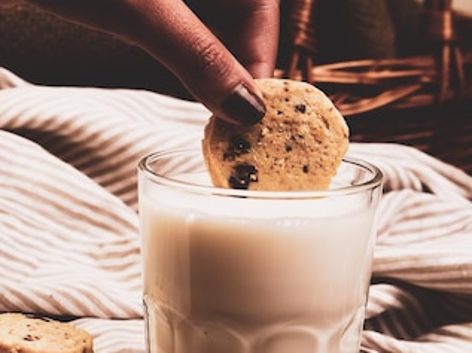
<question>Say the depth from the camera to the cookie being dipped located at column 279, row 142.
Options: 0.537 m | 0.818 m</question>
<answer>0.537 m</answer>
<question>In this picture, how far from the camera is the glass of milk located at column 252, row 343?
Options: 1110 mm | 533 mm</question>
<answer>533 mm</answer>
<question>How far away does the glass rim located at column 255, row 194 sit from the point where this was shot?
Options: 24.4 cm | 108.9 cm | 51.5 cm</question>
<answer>51.5 cm</answer>
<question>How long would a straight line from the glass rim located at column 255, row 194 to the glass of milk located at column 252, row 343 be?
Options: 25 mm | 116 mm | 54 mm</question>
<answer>54 mm</answer>
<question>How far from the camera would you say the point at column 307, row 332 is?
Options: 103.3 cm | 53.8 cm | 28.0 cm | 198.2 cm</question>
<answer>53.8 cm</answer>
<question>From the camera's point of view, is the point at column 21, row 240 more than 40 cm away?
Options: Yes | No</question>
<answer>Yes</answer>
